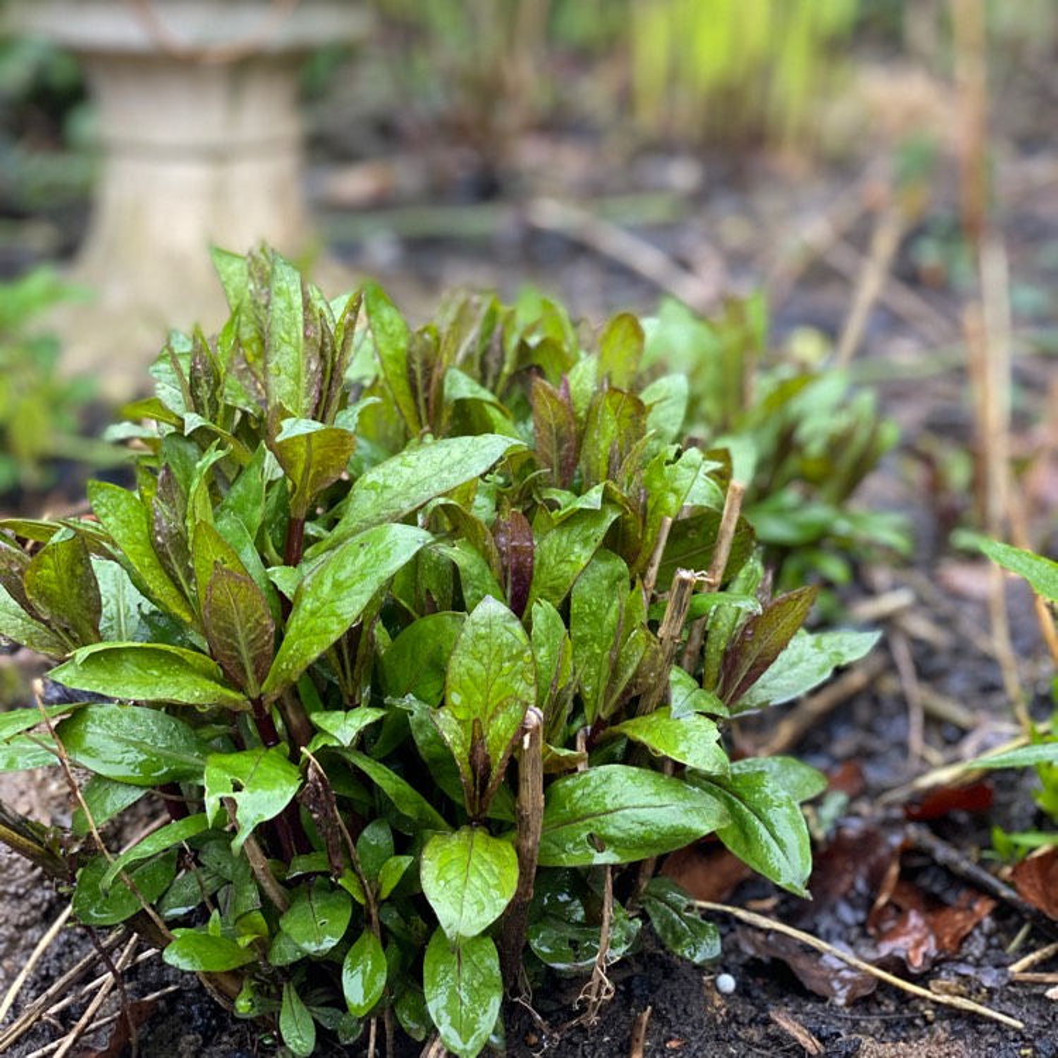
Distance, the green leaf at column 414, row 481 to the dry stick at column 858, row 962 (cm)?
26.8 cm.
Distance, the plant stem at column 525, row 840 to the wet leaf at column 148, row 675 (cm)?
13.2 cm.
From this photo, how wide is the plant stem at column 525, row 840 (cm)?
0.7 cm.
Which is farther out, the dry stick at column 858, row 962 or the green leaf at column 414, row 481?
The dry stick.
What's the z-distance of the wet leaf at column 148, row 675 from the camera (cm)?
58.8 cm.
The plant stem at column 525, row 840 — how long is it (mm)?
90 mm.
